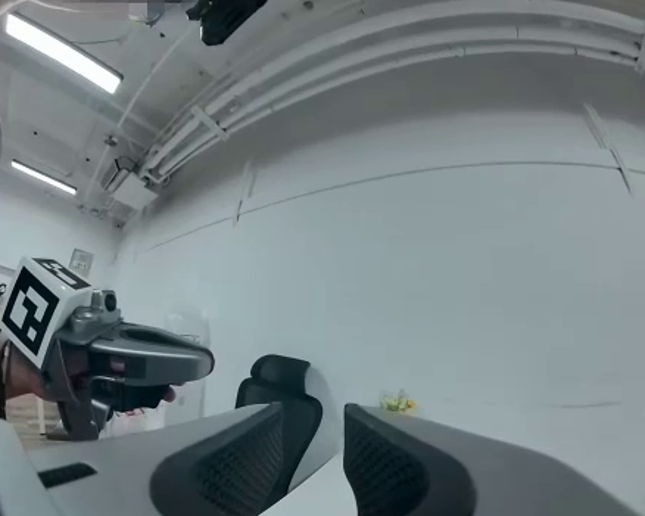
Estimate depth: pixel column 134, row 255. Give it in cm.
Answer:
306.9 centimetres from the camera.
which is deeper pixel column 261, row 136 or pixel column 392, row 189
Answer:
That would be pixel column 261, row 136.
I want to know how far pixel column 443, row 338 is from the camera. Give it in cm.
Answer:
The camera is 77.2 centimetres from pixel column 443, row 338.
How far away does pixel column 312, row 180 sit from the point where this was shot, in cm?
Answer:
Its depth is about 144.1 centimetres.
